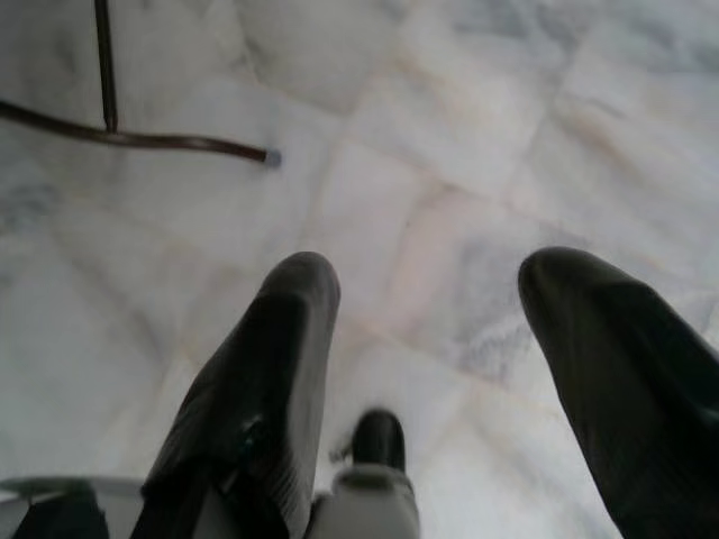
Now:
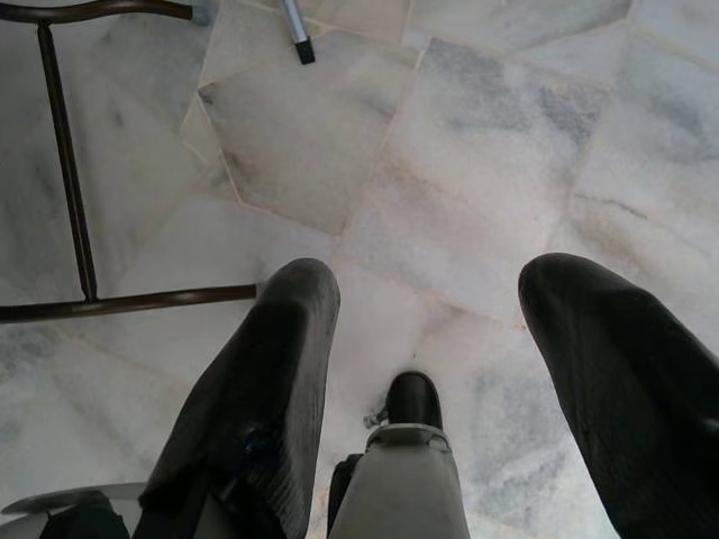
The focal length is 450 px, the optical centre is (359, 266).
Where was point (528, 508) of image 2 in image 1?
[504, 364]
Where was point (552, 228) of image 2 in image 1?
[539, 121]
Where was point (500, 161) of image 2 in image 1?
[497, 61]
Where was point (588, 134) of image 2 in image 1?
[576, 43]
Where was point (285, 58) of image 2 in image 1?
out of view
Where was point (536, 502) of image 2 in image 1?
[511, 360]
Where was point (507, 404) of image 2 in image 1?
[491, 273]
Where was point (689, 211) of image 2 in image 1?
[662, 114]
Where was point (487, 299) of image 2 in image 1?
[478, 179]
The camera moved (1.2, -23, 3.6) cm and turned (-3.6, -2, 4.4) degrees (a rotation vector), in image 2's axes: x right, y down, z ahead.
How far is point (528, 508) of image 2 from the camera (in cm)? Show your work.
Match in image 1: (504, 364)
Lens distortion: small
Corrected for the turn = (504, 364) rotated by (3.6, 2, -4.4) degrees = (526, 324)
Parallax in y = 324 - 508 = -184 px
Pixels from centre = 324 - 266 = 58 px
Depth = (focal length × move down - pixels from centre × move ahead) / parallax = (450 × (-23) - 58 × 3.6) / (-184) = (-10350 - 208.8) / (-184) = -10558.8 / (-184) = 57.4 cm
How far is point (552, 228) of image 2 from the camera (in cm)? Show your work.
Match in image 1: (539, 121)
Lens distortion: small
Corrected for the turn = (539, 121) rotated by (3.6, 2, -4.4) degrees = (549, 72)
Parallax in y = 72 - 228 = -156 px
Pixels from centre = 72 - 266 = -194 px
Depth = (focal length × move down - pixels from centre × move ahead) / parallax = (450 × (-23) - (-194) × 3.6) / (-156) = (-10350 - (-698.4)) / (-156) = -9651.6 / (-156) = 61.9 cm
